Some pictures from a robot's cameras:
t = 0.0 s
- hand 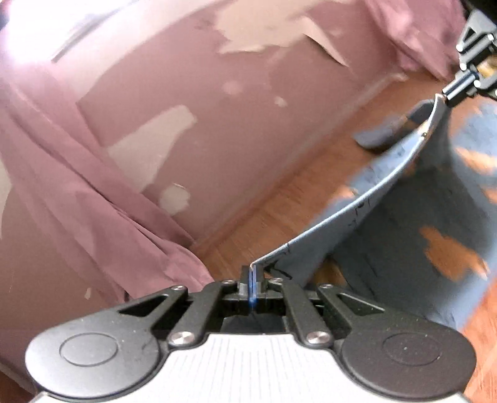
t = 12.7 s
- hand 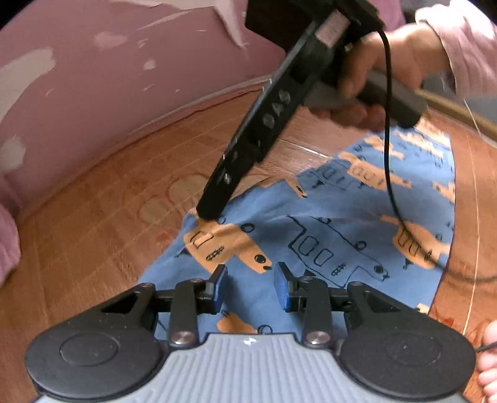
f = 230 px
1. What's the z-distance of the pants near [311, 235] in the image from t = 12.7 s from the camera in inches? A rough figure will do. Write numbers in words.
Seven inches.
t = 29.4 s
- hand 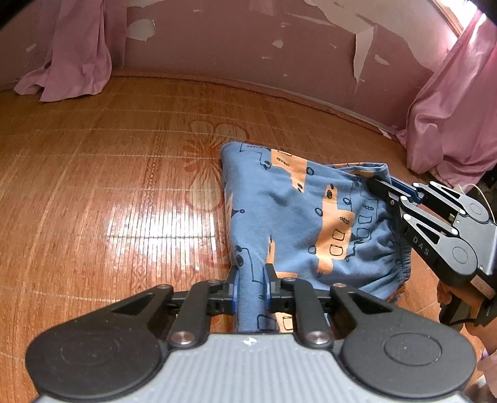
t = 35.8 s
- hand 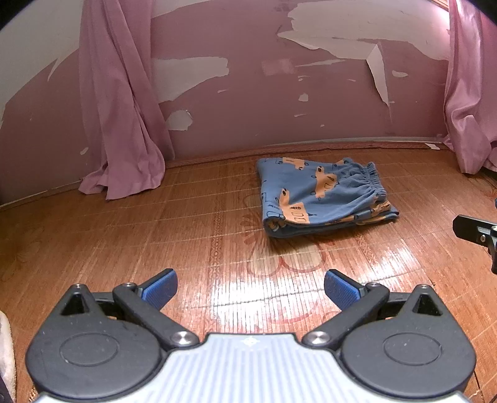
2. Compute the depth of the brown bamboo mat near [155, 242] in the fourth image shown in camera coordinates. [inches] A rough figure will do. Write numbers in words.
Thirteen inches.
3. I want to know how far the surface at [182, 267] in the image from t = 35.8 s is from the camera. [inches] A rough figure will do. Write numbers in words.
Eleven inches.
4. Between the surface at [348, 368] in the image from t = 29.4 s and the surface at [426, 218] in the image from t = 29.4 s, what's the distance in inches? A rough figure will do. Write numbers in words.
Seven inches.
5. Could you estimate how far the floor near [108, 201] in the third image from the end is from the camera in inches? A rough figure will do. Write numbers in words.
Ten inches.
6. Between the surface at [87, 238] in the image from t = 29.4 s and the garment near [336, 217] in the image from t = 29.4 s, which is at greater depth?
The garment near [336, 217] in the image from t = 29.4 s.
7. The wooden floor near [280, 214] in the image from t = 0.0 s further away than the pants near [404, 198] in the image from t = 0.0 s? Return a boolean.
True
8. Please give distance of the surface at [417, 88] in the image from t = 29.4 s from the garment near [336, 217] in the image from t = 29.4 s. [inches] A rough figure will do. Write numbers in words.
Thirty-two inches.
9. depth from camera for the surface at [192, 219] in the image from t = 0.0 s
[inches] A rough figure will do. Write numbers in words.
Twenty-three inches.
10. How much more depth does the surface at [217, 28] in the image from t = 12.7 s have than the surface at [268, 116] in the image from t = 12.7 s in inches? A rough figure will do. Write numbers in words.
Fourteen inches.
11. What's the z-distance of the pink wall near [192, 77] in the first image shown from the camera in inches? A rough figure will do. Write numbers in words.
Nineteen inches.
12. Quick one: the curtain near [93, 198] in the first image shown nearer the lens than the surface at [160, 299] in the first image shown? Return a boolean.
False
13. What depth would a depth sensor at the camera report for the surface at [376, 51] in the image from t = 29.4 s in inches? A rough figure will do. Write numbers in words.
Twenty inches.
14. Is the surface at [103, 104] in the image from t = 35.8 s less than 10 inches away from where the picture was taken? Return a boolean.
False
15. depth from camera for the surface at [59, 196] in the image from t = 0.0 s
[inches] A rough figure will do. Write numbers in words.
Fifteen inches.
